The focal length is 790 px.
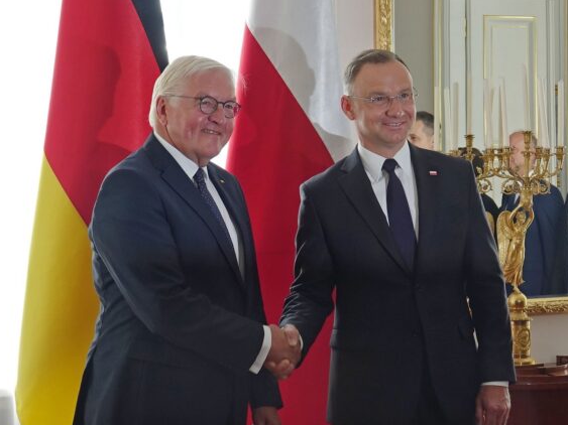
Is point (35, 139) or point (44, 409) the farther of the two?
point (35, 139)

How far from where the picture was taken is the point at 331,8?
224cm

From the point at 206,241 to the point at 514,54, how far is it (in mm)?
1717

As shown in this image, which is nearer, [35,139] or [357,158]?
[357,158]

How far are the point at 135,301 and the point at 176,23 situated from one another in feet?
3.99

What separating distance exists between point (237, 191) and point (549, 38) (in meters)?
1.64

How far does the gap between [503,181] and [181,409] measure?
1.64 metres

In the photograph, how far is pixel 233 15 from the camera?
2477mm

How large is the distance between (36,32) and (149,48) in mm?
443

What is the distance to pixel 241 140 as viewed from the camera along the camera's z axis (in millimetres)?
2174

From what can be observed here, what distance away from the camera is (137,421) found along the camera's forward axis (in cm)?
145

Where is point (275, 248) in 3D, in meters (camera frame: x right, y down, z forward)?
(-0.02, 0.10, 2.15)

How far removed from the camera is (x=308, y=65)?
2211 mm

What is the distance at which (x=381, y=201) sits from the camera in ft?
5.70

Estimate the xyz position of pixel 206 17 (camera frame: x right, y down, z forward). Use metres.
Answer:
(-0.24, -0.60, 2.45)

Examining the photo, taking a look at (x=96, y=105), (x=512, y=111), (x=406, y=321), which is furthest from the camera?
(x=512, y=111)

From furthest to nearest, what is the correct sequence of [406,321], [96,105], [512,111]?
[512,111]
[96,105]
[406,321]

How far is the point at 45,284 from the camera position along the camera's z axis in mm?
1860

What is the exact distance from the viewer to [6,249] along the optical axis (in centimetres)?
220

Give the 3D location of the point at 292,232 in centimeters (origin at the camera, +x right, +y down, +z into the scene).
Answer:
(2, 5, 217)

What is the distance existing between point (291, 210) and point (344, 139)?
251 mm

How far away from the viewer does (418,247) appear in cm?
166

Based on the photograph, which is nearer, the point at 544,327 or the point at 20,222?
the point at 20,222
